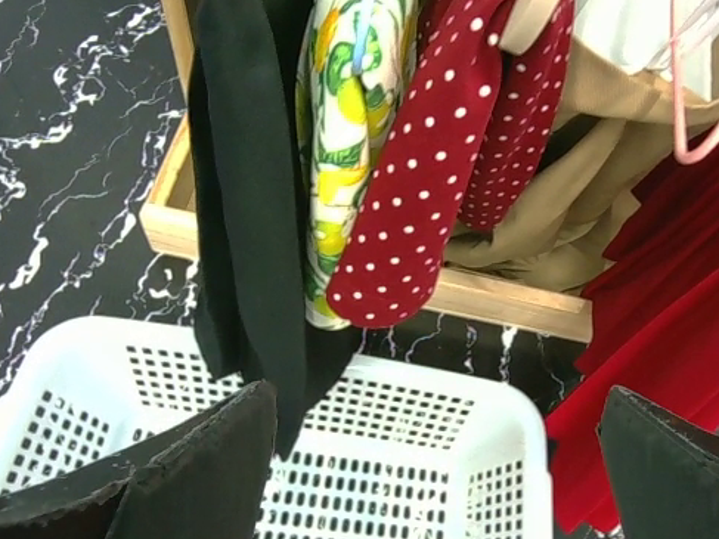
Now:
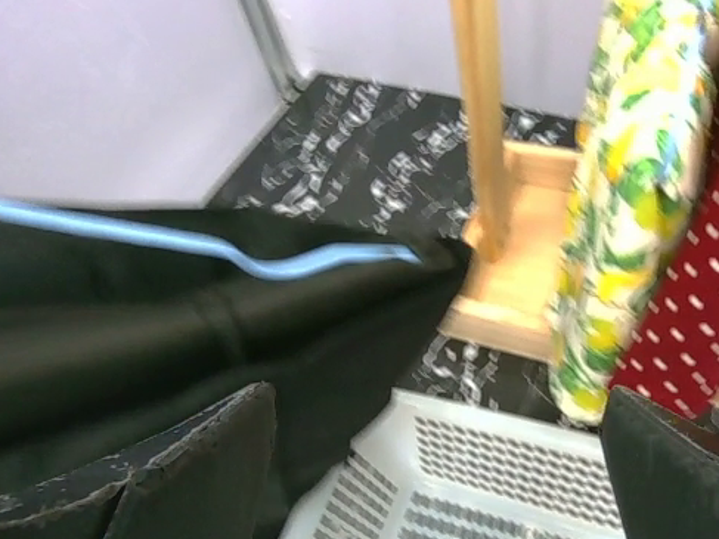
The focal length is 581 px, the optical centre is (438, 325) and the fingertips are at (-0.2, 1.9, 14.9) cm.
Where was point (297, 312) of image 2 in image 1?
out of view
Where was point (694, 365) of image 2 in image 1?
[401, 264]
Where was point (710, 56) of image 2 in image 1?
out of view
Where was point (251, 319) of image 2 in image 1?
out of view
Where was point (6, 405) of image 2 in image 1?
out of view
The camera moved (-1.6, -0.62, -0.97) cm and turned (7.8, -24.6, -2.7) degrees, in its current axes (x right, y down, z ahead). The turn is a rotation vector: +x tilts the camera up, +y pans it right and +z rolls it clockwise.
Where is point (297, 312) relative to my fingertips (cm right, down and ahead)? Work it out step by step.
Same point in image 1: out of view, so can't triangulate
Depth ≈ 18.5 cm
Right of the camera = (x − centre x) × depth / focal length = (297 − 438) × 18.5 / 581 = -4.5 cm
Down from the camera = (y − centre y) × depth / focal length = (312 − 325) × 18.5 / 581 = -0.4 cm
Offset = (right, down, depth) − fingertips = (-4.5, -0.4, 18.5) − (-0.2, 1.9, 14.9) = (-4.3, -2.3, 3.6) cm
Between the fingers? no
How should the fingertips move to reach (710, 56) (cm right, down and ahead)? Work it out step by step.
Same point in image 1: out of view, so can't triangulate
Depth ≈ 24.4 cm
Right of the camera ≈ 11.6 cm
Down from the camera ≈ -11.4 cm
Offset = (right, down, depth) − fingertips = (11.6, -11.4, 24.4) − (-0.2, 1.9, 14.9) = (11.8, -13.3, 9.5) cm
Between the fingers? no
